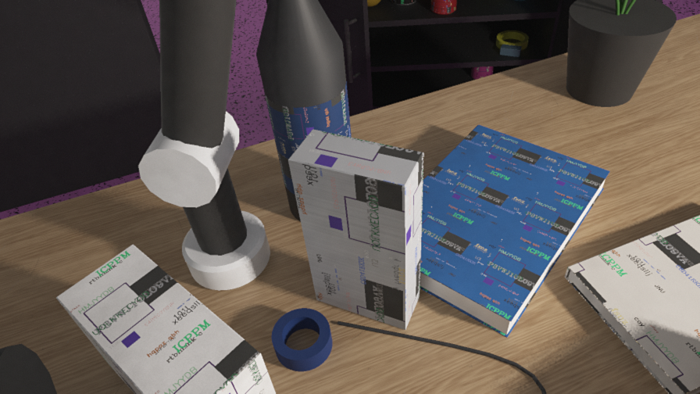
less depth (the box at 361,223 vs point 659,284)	The box at 361,223.
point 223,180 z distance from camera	0.440 meters.
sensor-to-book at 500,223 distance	0.499 meters.
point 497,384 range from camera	0.409 meters.
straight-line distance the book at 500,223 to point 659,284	0.143 meters.
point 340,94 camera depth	0.459 meters.
